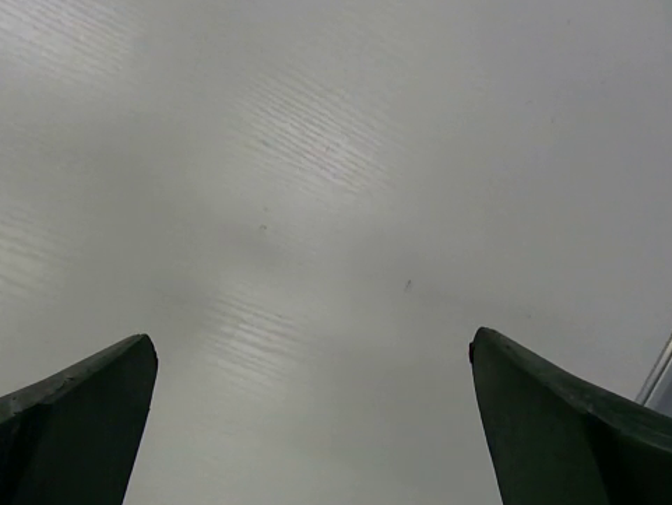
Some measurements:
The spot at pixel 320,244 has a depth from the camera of 30.5cm.
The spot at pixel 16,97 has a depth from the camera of 25.8cm.
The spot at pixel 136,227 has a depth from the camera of 28.1cm.
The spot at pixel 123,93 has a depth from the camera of 26.8cm.
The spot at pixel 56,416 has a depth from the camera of 9.5cm.
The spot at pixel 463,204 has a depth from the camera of 32.0cm.
